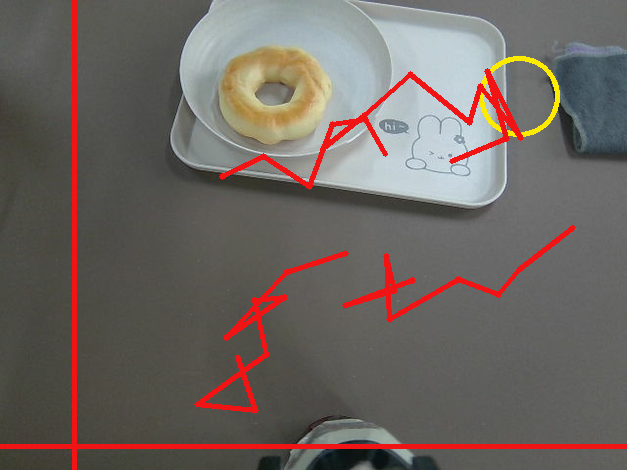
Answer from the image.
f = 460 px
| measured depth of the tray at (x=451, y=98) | 0.453 metres |
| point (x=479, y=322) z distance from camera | 0.374 metres |
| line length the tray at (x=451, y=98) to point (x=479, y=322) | 0.223 metres |
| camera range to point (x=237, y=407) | 0.345 metres |
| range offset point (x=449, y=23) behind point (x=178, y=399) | 0.139 metres |
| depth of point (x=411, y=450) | 0.338 metres |
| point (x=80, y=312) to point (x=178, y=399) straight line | 0.108 metres |
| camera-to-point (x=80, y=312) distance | 0.368 metres |
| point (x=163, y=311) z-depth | 0.370 metres |
